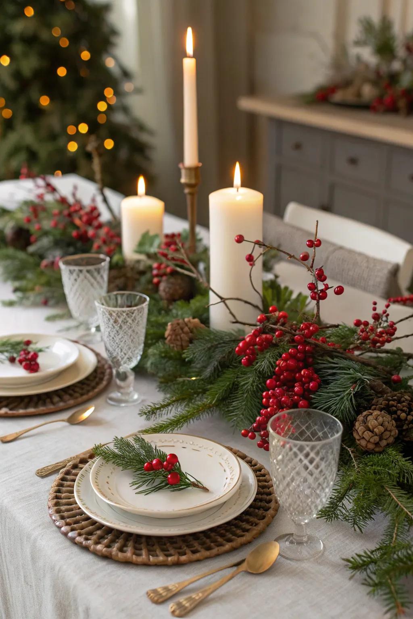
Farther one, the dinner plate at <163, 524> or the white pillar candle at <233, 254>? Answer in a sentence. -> It's the white pillar candle.
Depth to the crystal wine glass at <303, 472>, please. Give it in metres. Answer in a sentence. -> It's 1.44 m away.
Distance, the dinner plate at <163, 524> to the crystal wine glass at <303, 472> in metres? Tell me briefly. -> Straight line: 0.22 m.
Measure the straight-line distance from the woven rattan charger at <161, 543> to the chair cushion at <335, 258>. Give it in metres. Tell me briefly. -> approx 1.24 m
